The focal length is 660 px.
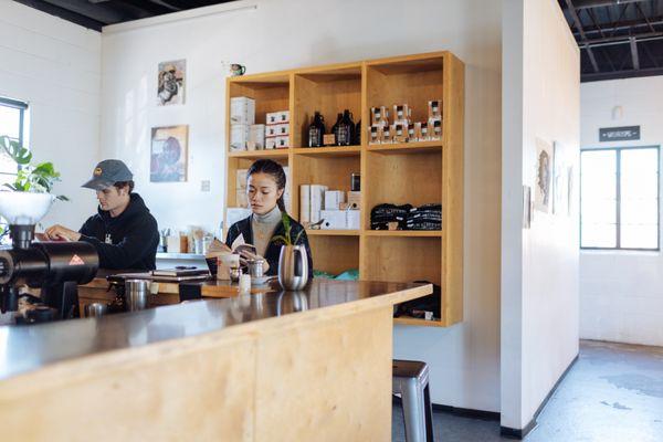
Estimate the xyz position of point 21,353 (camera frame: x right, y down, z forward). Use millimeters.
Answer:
(-528, 225, 1131)

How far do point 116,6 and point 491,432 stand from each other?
17.3ft

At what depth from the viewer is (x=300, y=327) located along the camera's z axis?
192 centimetres

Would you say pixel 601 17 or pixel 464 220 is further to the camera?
pixel 601 17

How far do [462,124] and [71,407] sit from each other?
149 inches

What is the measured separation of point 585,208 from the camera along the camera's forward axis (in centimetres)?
861

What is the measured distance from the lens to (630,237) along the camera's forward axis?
8.26 m

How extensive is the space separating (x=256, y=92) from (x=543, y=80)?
7.17 ft

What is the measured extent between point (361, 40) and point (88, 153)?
3.04 meters

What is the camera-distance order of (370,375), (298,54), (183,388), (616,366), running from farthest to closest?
(616,366)
(298,54)
(370,375)
(183,388)

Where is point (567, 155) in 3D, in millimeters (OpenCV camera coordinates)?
(2130, -593, 5996)

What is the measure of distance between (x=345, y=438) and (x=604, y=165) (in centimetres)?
721

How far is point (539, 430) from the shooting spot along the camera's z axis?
169 inches

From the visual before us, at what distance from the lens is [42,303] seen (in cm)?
196

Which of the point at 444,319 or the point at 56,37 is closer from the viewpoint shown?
the point at 444,319

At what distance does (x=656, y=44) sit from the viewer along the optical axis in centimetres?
813

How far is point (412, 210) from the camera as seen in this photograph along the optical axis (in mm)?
4484

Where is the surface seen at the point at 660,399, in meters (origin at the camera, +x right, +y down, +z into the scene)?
(2.59, 1.41, 5.23)

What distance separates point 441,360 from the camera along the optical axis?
464 cm

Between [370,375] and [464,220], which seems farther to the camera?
[464,220]

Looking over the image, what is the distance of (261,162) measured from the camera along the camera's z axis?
3471mm

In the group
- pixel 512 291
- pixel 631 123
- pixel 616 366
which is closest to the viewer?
pixel 512 291

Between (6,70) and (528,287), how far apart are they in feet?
15.5
